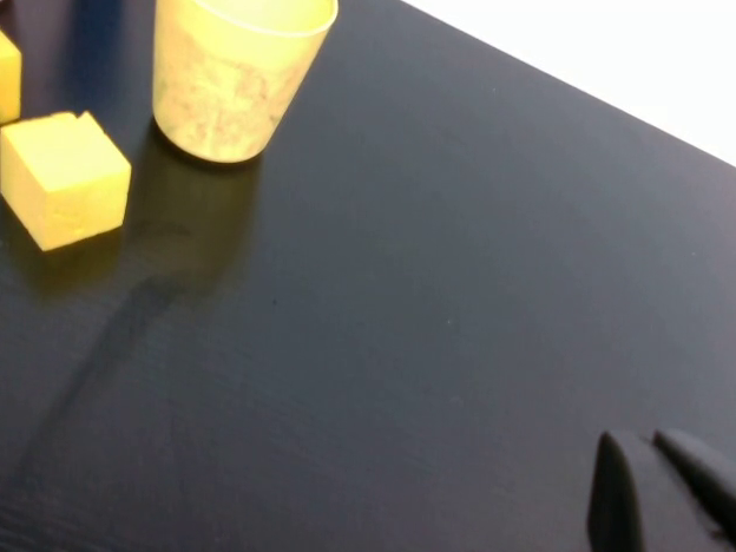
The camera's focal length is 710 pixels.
Compute the depth of pixel [628, 216] in camera coordinates. Reply in plain English.
Roughly 0.489 metres from the viewpoint.
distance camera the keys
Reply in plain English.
I can't find the keys in this picture.
